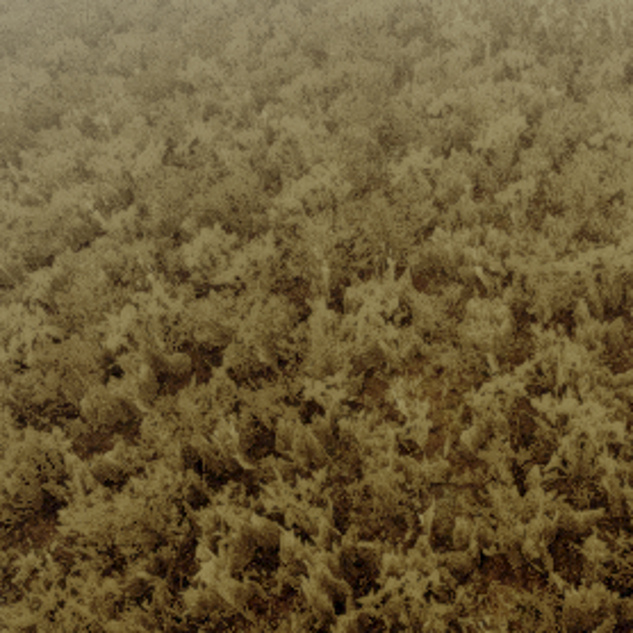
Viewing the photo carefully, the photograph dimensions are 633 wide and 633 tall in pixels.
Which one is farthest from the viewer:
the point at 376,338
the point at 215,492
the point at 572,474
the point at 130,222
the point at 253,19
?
the point at 253,19

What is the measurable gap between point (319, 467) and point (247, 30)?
6.77 metres

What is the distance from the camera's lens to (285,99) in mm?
8892

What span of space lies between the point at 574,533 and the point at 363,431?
5.12 ft

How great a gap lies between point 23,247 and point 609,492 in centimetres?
592

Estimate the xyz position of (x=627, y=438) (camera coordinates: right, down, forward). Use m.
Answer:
(2.01, 0.77, 4.67)

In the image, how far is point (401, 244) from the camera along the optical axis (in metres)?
6.42

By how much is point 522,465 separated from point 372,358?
4.78 ft

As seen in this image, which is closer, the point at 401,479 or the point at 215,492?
the point at 401,479

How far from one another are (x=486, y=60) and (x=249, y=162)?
9.86ft

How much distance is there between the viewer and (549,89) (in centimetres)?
740

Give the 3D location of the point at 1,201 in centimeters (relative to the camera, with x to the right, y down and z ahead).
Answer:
(-351, -139, 884)

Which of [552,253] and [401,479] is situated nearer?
[401,479]

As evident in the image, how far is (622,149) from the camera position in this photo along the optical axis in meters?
6.53

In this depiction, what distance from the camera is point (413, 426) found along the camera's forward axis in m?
5.48

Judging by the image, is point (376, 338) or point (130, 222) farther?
point (130, 222)

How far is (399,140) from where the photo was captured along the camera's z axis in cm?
813

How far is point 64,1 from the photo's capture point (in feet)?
43.9

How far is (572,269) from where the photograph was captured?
5.30m

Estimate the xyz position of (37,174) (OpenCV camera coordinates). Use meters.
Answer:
(-3.13, -1.70, 8.78)

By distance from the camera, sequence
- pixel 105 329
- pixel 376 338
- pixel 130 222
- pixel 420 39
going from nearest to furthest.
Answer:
1. pixel 376 338
2. pixel 105 329
3. pixel 130 222
4. pixel 420 39

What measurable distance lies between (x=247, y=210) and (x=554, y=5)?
4.47 m

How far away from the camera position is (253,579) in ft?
16.9
